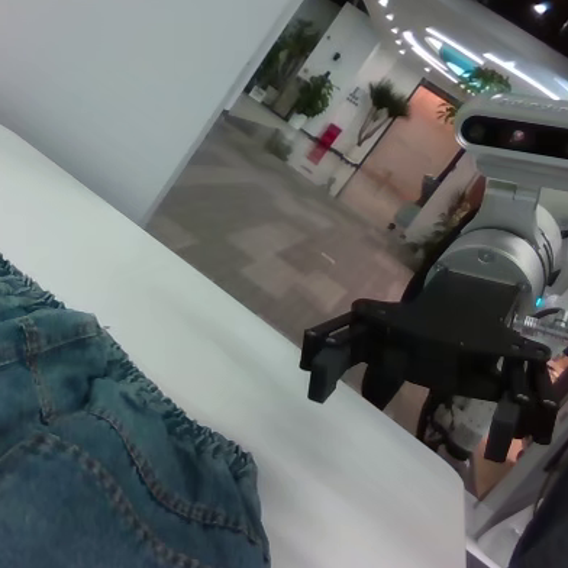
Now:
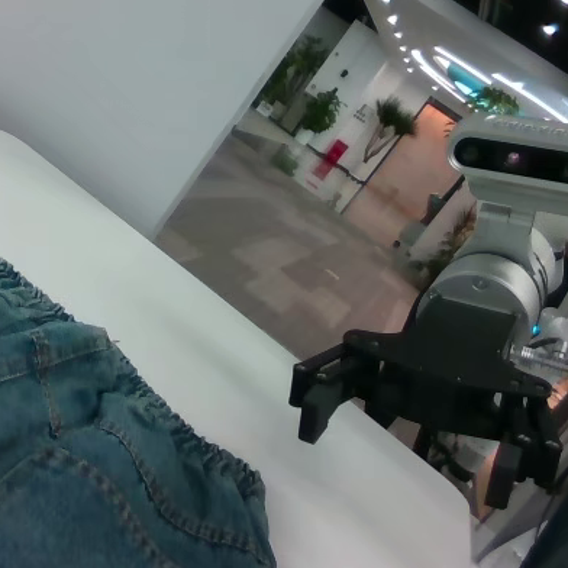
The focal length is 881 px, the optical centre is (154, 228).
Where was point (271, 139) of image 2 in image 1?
[264, 125]
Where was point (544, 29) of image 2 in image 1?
[535, 8]
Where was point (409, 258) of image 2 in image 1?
[404, 240]
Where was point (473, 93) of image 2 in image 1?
[465, 73]
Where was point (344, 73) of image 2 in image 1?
[336, 56]
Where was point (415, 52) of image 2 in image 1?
[406, 34]
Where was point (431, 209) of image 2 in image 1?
[425, 190]
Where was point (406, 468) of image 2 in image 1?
[403, 446]
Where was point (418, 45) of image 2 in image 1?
[409, 27]
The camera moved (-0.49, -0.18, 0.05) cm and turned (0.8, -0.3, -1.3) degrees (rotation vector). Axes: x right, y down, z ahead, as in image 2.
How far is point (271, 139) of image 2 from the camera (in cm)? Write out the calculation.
In image 1: (264, 125)
Lens distortion: small
Without the rotation = (264, 125) rotated by (-0.8, 0.3, 1.3) degrees = (271, 140)
Parallax in y = 140 - 139 = 1 px, too small to triangulate
Depth by eye ≈ 556.2 cm
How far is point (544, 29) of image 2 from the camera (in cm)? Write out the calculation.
In image 1: (535, 8)
Lens distortion: too large to triangulate
Depth by eye ≈ 519.3 cm
